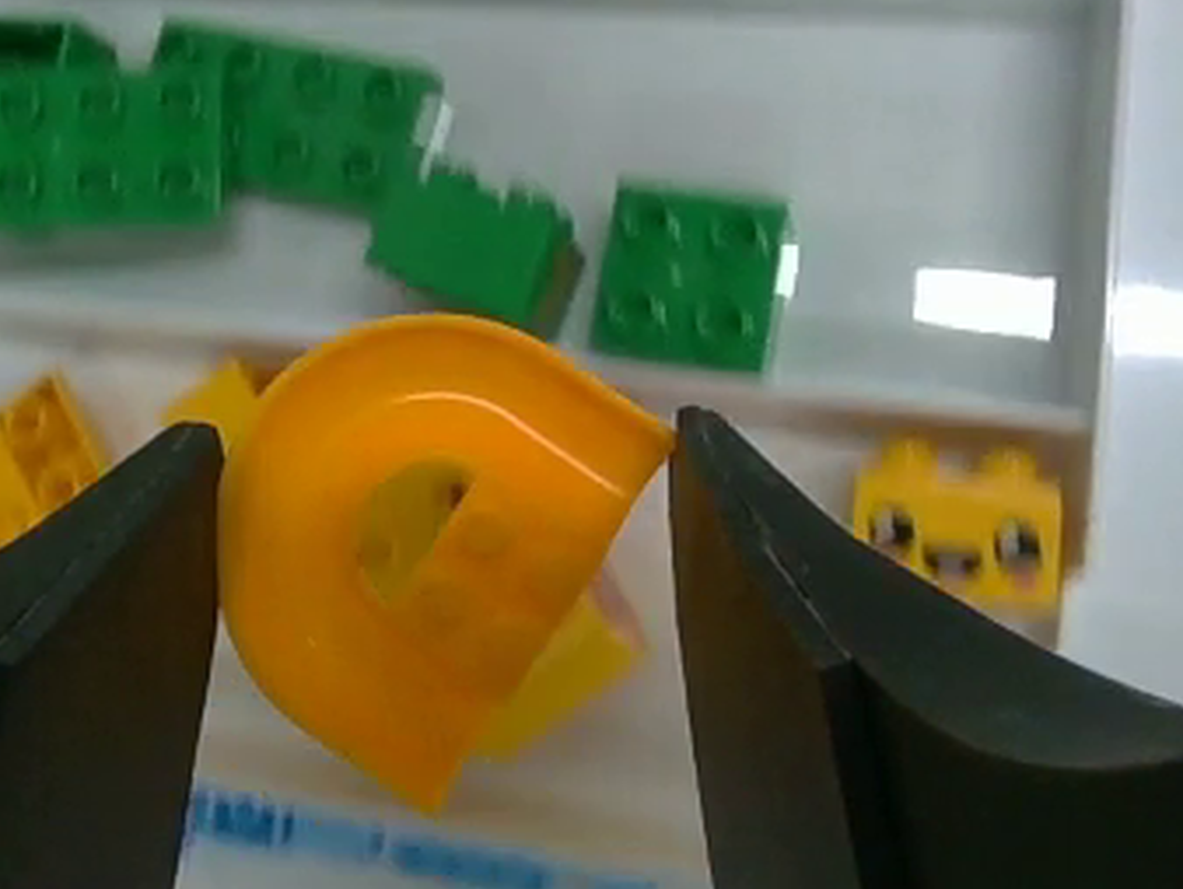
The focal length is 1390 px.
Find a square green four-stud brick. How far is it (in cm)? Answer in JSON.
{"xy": [694, 257], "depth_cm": 24.5}
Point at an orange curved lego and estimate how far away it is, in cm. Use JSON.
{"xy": [386, 652], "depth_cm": 14.4}
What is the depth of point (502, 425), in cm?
14.4
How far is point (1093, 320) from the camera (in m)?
0.22
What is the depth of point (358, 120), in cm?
27.9
